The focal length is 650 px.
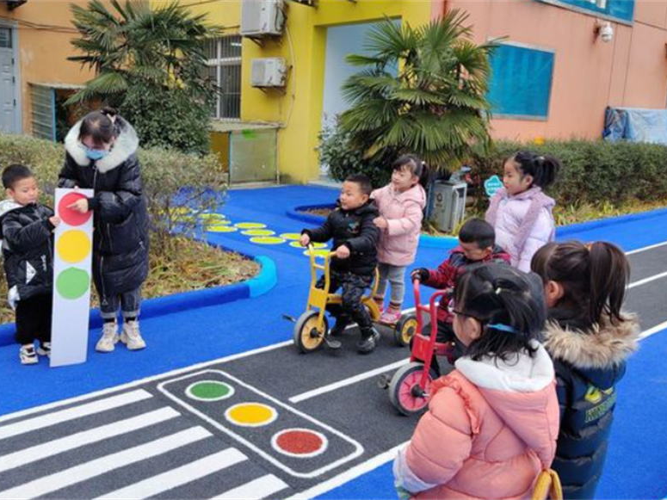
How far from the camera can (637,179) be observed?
43.0 feet

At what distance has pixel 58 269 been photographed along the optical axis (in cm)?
410

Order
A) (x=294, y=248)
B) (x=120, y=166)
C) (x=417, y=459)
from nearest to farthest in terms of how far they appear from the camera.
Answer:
(x=417, y=459)
(x=120, y=166)
(x=294, y=248)

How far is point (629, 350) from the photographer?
2.09 meters

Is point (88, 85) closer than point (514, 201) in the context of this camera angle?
No

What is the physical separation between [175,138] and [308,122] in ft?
10.5

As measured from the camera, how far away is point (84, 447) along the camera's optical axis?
10.6ft

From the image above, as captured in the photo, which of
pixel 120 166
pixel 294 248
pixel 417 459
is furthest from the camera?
pixel 294 248

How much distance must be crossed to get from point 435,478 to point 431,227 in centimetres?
794

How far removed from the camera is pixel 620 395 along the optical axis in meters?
4.31

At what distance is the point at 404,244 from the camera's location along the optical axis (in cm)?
488

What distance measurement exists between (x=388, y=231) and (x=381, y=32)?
6254 mm

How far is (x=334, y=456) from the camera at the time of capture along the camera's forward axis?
10.9 ft

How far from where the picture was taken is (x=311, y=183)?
1404cm

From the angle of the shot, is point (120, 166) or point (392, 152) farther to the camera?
point (392, 152)

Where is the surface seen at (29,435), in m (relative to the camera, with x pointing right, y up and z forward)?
(-1.58, -0.97, 3.28)

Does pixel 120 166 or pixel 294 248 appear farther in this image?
pixel 294 248

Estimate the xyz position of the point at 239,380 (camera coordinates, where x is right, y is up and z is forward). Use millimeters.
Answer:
(-600, -836, 4148)

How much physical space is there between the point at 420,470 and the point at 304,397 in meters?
2.25

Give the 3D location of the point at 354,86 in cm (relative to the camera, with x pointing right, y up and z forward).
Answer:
(28, 231, 932)

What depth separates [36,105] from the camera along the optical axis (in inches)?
618

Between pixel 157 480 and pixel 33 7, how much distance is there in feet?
51.9

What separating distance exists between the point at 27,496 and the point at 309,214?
7625mm
